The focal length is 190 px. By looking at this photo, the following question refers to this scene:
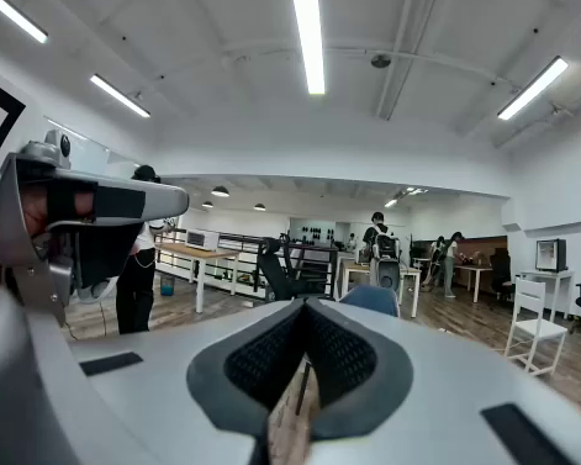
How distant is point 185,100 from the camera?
120.38 inches

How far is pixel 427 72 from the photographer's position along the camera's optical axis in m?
1.548

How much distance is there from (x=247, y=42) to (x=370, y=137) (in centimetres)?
239.6

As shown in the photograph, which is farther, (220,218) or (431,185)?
(220,218)

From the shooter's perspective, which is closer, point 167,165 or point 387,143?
point 387,143

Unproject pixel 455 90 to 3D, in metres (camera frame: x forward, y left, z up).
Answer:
(1.630, -2.407, 2.014)

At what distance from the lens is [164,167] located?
360.6 cm

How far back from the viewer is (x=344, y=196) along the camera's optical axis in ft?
18.779

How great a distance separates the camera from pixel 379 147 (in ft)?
8.791

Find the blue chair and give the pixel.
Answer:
(374,299)

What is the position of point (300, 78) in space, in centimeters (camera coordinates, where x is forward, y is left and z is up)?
(227.9, -10.5, 234.3)

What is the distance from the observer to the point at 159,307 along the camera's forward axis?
209.4 centimetres

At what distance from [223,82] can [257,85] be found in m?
0.600

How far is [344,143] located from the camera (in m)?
2.804

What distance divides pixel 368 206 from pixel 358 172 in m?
3.216

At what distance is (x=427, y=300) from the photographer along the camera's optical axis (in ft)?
10.723

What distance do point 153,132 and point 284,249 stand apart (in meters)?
4.518
